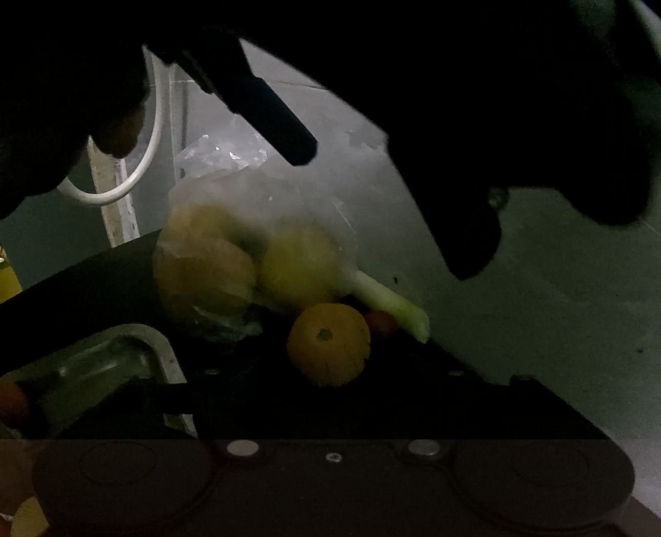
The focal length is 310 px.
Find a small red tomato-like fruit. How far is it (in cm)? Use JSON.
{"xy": [382, 323], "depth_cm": 19.3}
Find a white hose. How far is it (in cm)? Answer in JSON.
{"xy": [95, 200], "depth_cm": 30.5}
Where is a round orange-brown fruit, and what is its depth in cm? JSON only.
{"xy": [329, 336], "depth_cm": 14.4}
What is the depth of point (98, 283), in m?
0.212
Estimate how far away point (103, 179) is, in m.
0.382
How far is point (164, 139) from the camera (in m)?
0.356
